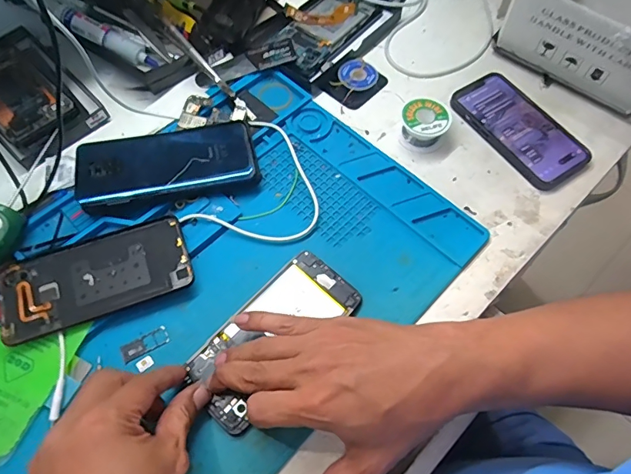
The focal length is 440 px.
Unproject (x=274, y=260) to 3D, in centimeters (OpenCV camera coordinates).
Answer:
(-3.9, 2.2, 41.6)

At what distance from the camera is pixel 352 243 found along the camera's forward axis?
42.4 centimetres

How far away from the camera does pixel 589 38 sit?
46.9 cm

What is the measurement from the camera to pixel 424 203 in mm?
443

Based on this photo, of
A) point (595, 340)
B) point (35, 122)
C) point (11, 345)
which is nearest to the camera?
point (595, 340)

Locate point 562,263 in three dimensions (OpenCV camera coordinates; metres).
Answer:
(0.800, 0.086, 1.435)

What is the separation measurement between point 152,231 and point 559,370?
0.35 metres

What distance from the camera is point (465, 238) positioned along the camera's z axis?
42.8 cm

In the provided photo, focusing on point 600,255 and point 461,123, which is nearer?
point 461,123

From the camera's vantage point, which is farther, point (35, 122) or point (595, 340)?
point (35, 122)

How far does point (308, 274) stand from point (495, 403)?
179 millimetres

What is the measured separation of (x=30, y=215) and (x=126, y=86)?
18.8 cm

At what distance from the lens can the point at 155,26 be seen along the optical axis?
20.10 inches

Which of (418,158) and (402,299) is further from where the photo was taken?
(418,158)

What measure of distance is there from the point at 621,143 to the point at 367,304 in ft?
1.16

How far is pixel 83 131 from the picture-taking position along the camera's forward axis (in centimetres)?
47.3

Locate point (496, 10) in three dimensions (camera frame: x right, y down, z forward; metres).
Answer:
(0.243, -0.303, 0.594)

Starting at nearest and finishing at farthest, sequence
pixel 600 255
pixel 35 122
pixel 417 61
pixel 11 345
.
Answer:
1. pixel 11 345
2. pixel 35 122
3. pixel 417 61
4. pixel 600 255

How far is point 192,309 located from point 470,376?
23.5cm

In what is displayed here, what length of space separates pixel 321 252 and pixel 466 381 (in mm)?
174

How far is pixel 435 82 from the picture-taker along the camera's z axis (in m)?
0.52

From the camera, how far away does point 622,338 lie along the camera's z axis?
1.017 feet

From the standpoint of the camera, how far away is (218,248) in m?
0.42
